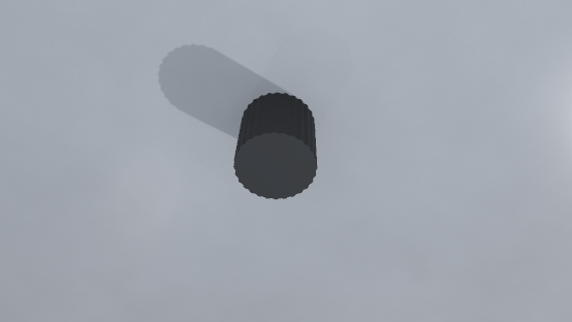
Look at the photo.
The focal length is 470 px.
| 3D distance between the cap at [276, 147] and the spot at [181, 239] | 0.097 m |
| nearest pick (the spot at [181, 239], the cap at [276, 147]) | the cap at [276, 147] |
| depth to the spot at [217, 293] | 0.262 m |
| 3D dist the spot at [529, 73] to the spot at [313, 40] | 0.085 m |
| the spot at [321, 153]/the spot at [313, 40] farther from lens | the spot at [321, 153] |
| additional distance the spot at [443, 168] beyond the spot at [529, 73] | 0.028 m |
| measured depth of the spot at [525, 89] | 0.184 m |
